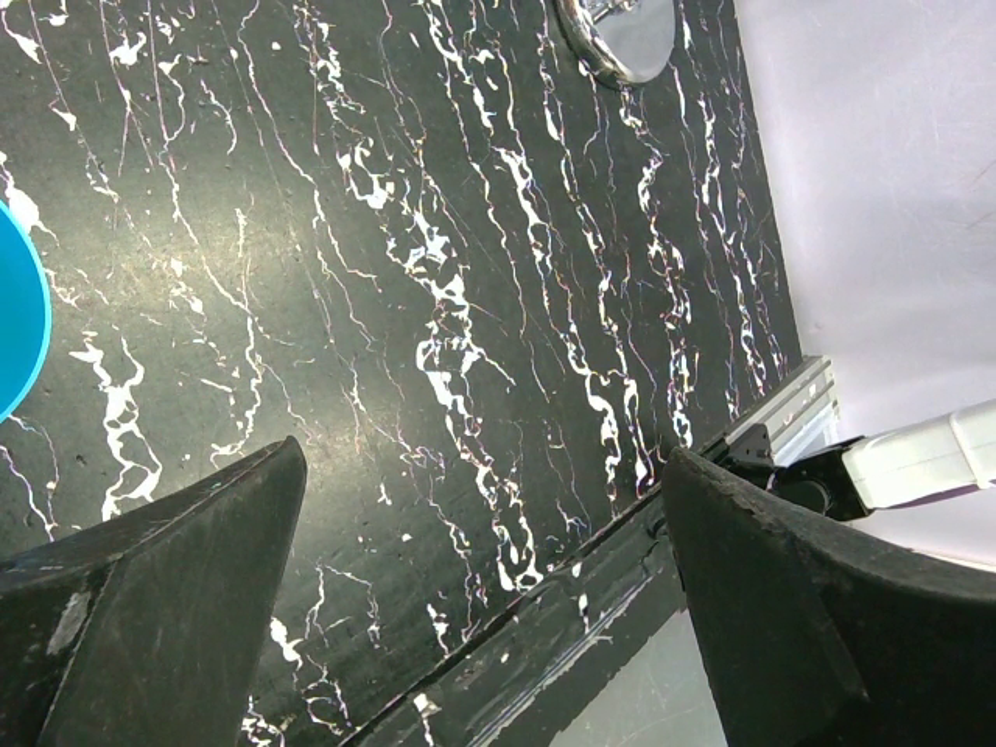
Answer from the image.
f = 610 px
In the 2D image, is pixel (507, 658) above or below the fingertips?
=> Pixel (507, 658) appears below the fingertips in the 2D image.
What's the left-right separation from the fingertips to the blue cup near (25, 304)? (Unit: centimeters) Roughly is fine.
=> Estimate: 20 cm left.
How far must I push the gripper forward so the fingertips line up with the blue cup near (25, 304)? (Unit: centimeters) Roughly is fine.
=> 11 cm ahead.
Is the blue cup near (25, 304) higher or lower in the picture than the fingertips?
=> The blue cup near (25, 304) is higher in the picture.
